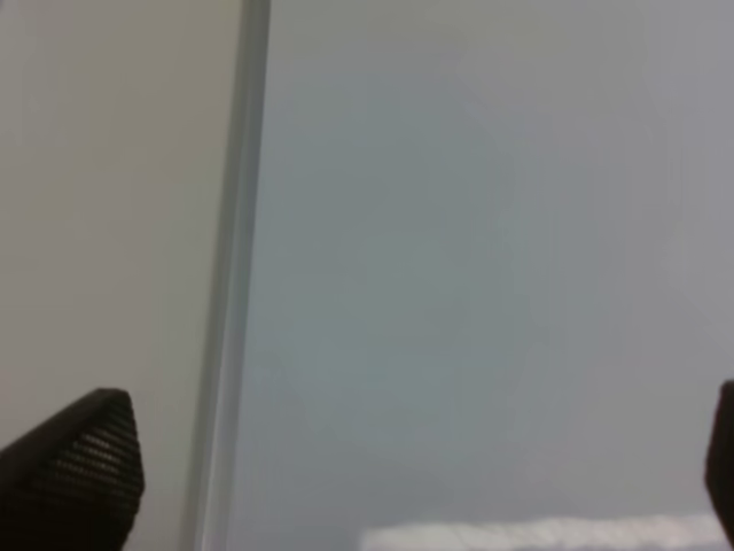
The depth of the spot at pixel [40, 316] is 37.4 centimetres.
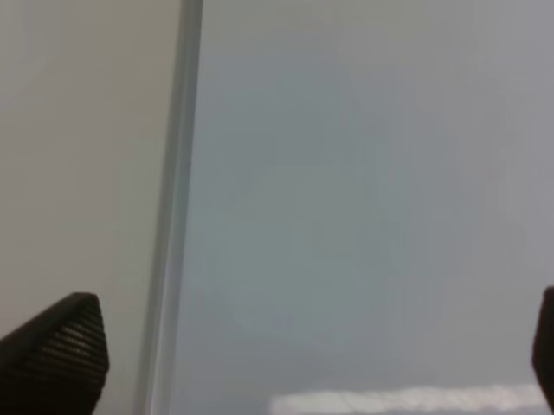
The depth of the spot at pixel [503, 42] is 46.1 centimetres.
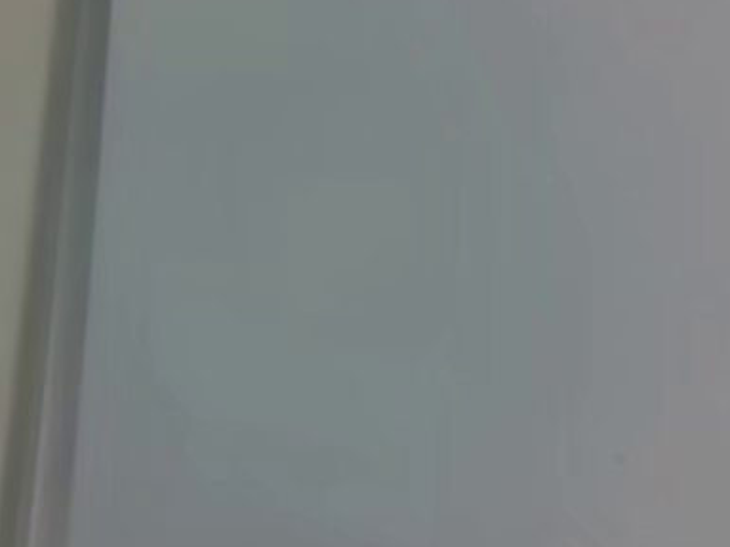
The depth of the spot at pixel [446, 353] is 39.6 centimetres.
